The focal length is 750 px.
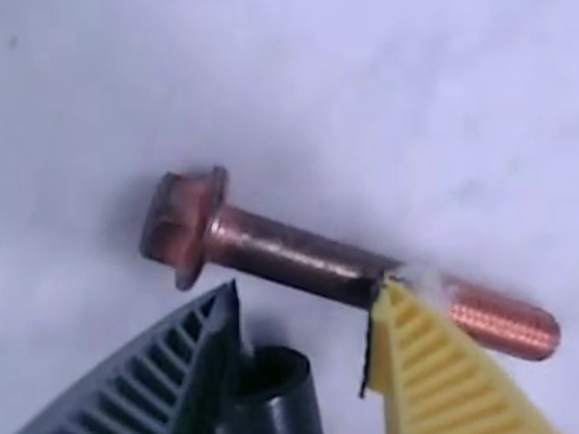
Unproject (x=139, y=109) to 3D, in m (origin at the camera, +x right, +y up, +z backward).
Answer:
(-0.023, 0.017, -0.116)

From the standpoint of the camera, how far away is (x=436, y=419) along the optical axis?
9.6 cm

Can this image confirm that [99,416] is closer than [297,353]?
Yes

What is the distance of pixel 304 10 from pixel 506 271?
0.06m

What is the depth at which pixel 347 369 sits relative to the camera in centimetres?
13.3

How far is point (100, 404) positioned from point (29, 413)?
4.3 cm

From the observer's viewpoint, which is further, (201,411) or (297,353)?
(297,353)

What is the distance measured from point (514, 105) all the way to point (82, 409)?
0.08m

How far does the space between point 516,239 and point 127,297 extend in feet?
0.21

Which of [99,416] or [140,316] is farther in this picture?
[140,316]

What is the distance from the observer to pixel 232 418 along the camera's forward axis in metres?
0.12

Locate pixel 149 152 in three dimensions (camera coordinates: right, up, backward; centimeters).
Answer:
(-2.2, 1.0, -11.8)

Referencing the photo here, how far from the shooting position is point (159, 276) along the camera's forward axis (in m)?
0.13

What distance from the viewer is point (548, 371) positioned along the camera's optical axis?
0.13 meters

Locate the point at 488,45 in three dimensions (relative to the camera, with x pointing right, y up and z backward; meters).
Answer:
(0.030, 0.026, -0.113)

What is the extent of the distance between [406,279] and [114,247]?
48 mm

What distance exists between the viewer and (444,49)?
0.11 meters

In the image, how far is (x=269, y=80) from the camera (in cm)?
11.4

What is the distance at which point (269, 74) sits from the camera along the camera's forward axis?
0.374 feet

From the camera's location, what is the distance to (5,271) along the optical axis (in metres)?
0.12
